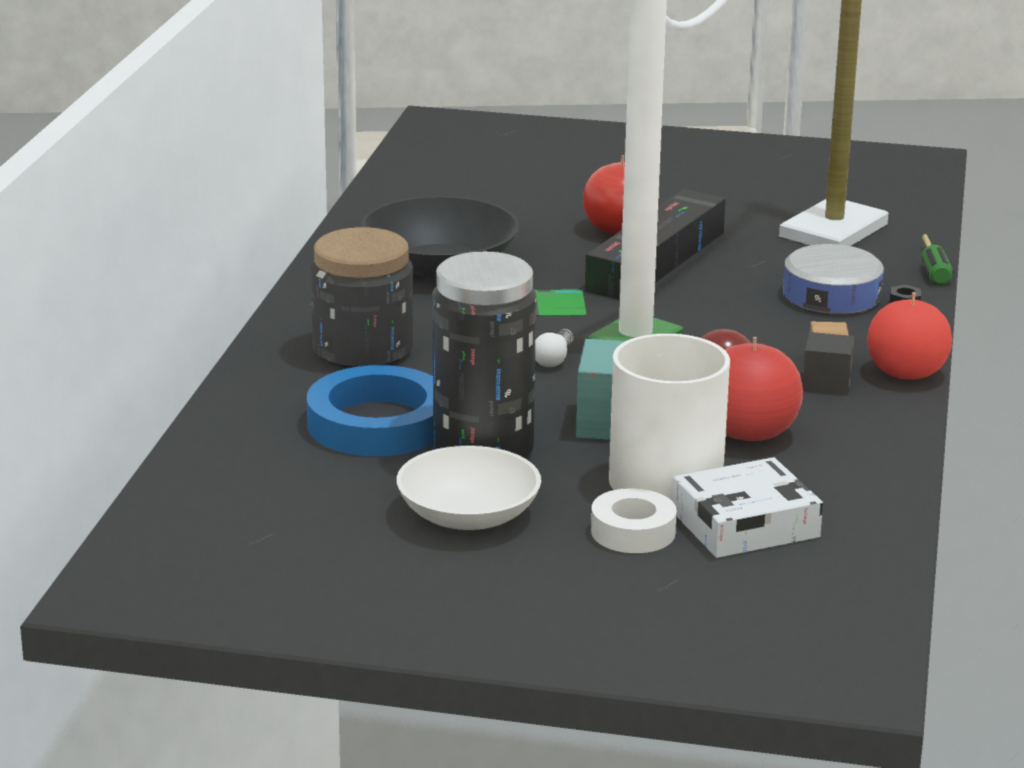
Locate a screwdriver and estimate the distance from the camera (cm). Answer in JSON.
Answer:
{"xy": [936, 263], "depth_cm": 205.2}

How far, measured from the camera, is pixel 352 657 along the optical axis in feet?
4.924

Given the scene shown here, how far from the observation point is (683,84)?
5298 mm

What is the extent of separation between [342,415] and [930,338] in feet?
1.552

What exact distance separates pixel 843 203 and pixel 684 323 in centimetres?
26.1

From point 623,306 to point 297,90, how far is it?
0.631m

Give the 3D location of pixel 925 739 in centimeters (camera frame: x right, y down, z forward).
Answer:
(53.9, 46.4, 303.5)

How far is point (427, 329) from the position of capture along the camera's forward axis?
6.436ft

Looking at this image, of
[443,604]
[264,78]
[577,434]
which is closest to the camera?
[443,604]

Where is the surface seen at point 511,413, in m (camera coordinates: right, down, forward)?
(0.000, 0.022, 1.713)

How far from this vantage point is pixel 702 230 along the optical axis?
2.119m

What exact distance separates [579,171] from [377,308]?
501 mm

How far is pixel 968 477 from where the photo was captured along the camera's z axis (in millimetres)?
3693

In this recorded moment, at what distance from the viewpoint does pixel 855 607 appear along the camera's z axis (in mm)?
1564

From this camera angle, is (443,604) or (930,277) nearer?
(443,604)

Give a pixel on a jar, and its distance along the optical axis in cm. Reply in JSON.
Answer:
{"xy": [484, 353], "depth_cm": 168.5}

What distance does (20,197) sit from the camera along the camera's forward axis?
170.8cm

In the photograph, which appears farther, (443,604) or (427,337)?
(427,337)

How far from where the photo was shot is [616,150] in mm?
2362
